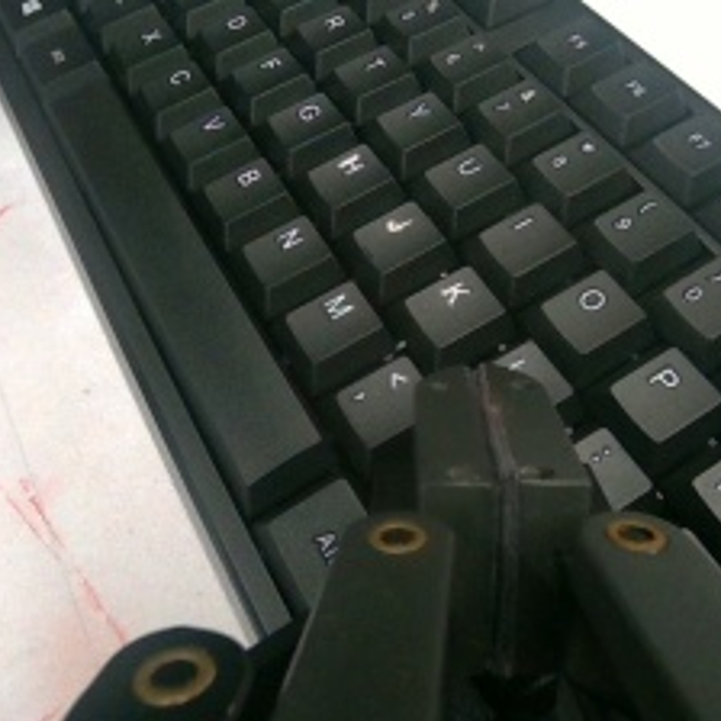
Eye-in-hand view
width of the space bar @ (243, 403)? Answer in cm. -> Around 1.7 cm
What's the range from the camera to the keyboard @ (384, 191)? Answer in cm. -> Around 13.7 cm
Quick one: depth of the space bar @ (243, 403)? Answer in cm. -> Around 11.9 cm
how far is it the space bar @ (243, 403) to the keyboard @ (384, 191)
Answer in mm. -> Around 51 mm
